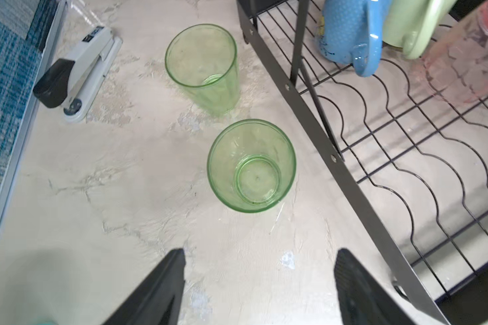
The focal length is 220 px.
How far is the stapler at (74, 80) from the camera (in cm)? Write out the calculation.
Real size ≈ 14.6 cm
Edge pixels: (54, 107), (112, 33)
Size in pixels = √((112 − 54)² + (107 − 33)²) = 94 px
Distance = focal length × real size ÷ size in pixels = 220 × 14.6 ÷ 94 = 34.2 cm
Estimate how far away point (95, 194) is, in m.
0.31
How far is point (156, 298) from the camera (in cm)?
6.6
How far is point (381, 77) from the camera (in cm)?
30.8
